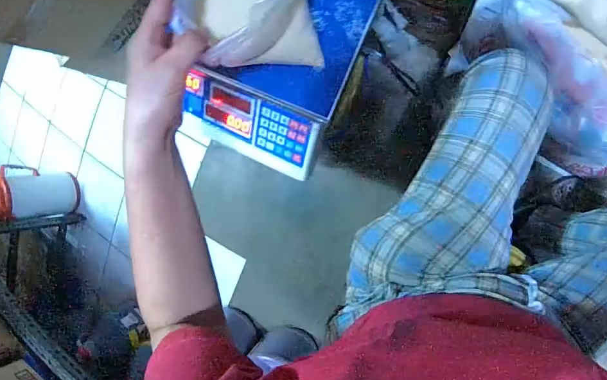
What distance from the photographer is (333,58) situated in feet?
1.515

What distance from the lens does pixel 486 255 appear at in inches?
16.74

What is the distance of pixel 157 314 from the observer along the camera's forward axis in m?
0.348

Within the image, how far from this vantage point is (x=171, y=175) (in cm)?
33.0

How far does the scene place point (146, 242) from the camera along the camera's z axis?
0.331 meters

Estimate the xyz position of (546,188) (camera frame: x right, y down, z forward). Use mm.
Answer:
(511, 14, 727)

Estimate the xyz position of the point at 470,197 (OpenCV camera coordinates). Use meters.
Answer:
(0.177, 0.012, 0.396)

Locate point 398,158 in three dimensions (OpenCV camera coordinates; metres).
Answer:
(0.208, -0.068, 0.846)

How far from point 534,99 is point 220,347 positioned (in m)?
0.391

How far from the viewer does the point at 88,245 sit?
41.68 inches

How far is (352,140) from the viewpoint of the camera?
83.6cm

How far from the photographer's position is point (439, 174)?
0.417m

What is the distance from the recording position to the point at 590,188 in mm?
688
